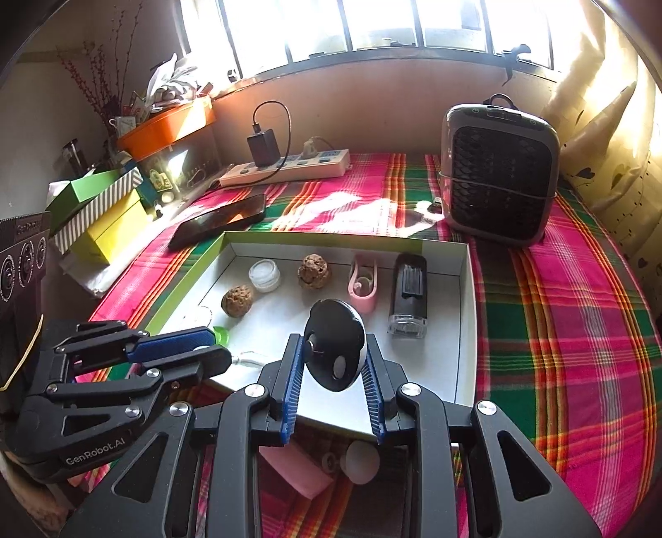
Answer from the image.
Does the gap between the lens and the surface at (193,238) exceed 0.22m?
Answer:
yes
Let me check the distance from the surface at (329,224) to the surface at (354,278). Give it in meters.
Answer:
0.115
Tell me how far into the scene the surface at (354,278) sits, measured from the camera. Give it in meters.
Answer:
0.196
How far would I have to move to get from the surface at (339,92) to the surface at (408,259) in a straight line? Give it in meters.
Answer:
0.430
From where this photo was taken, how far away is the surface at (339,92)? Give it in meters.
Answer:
0.422
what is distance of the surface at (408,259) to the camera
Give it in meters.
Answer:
0.196
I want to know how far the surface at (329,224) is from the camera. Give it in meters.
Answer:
0.291
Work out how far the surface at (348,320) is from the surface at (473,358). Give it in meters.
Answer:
0.077
